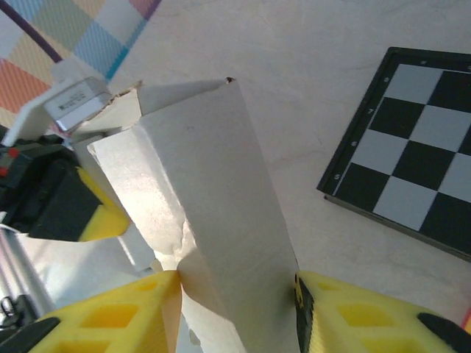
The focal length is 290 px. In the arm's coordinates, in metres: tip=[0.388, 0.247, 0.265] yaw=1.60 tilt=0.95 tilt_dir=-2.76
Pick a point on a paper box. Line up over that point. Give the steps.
Paper box: pixel (185, 169)
Where the gripper would land: (236, 286)
Gap right in the image ≈ 0.003 m
Gap up in the image ≈ 0.026 m
Image right, in the arm's axes = (cos(yaw), sin(yaw)) = (cos(1.60), sin(1.60)) = (-0.029, 1.000)
Image up, in the arm's axes = (-sin(yaw), cos(yaw)) = (-1.000, -0.029)
Move = gap right × image right + gap up × image up = 0.003 × (-0.029, 1.000) + 0.026 × (-1.000, -0.029) = (-0.026, 0.002) m
Goal = tip + move = (0.388, 0.247) + (-0.026, 0.002) = (0.362, 0.249) m
Distance to move = √((-0.026)² + 0.002²) = 0.026 m
Lined up before moving (within 0.02 m)? 0.026 ≥ 0.02, so no
